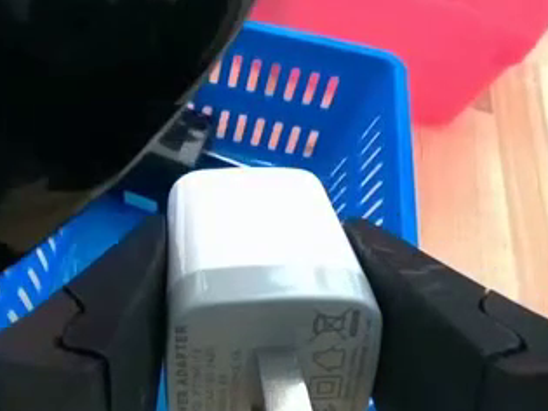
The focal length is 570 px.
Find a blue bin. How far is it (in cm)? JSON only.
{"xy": [300, 94], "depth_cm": 20.3}
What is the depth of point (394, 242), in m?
0.094
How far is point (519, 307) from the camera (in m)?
0.068
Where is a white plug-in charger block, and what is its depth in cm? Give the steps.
Location: (268, 289)
Endpoints: (169, 307), (376, 307)
Span in the image = 376 - 169 = 207 px
Physical span: about 2.8 cm
Depth = focal length * physical span / span in the image = 570 * 2.8 / 207 = 7.7 cm
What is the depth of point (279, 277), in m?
0.078
